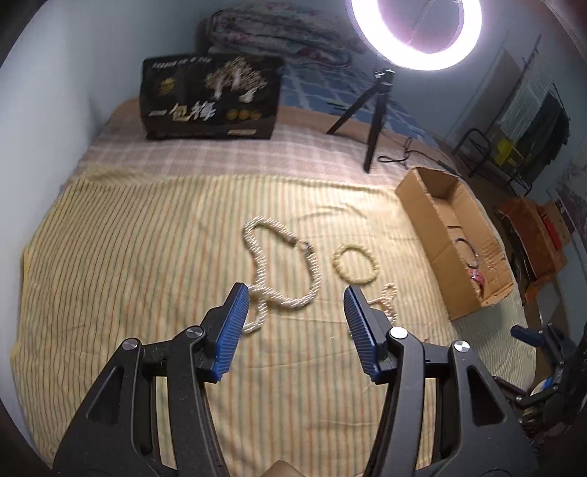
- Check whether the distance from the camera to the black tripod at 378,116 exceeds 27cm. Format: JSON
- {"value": true}
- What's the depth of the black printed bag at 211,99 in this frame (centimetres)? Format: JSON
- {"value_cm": 30.0}
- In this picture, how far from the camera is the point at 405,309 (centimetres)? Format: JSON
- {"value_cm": 25.1}
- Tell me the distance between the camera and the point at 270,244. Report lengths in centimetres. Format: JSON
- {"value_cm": 26.0}
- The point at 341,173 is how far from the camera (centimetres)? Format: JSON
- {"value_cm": 37.4}
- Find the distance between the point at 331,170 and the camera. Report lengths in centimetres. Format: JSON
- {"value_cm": 37.1}
